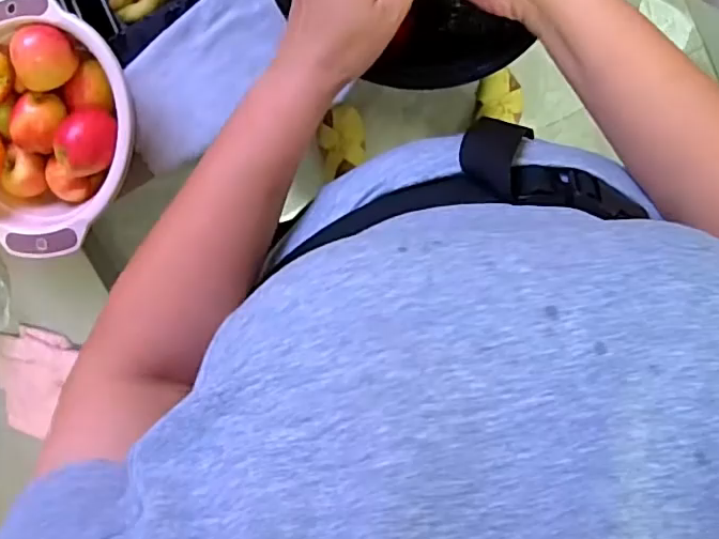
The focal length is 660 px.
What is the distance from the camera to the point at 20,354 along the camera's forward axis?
0.712m

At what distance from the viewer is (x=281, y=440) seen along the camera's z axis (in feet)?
0.661

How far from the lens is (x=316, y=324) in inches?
8.82

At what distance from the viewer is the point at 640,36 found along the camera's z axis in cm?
33.3

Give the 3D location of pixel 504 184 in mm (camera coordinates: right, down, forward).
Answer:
(77, -44, 339)

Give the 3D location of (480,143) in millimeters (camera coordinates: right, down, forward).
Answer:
(67, -69, 355)

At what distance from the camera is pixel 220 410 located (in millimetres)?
216

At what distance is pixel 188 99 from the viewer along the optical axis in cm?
62.0

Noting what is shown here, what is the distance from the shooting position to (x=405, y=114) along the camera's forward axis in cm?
134.6

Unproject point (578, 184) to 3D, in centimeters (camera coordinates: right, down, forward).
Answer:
(12.0, -4.5, 34.3)

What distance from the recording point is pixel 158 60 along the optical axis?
24.01 inches

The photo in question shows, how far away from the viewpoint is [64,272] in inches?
28.05

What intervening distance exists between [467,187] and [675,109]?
0.125 m
